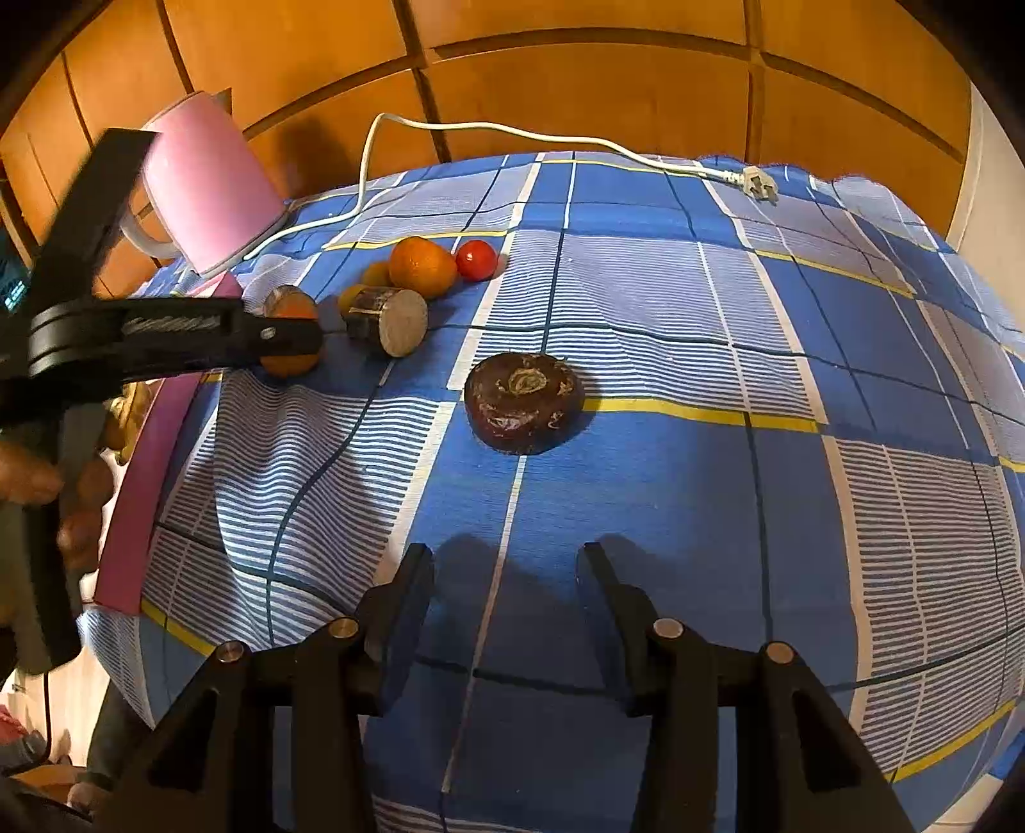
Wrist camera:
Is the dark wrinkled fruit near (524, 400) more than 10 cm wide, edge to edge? no
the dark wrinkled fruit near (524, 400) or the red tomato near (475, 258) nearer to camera the dark wrinkled fruit
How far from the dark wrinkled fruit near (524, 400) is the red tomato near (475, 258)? 123 mm
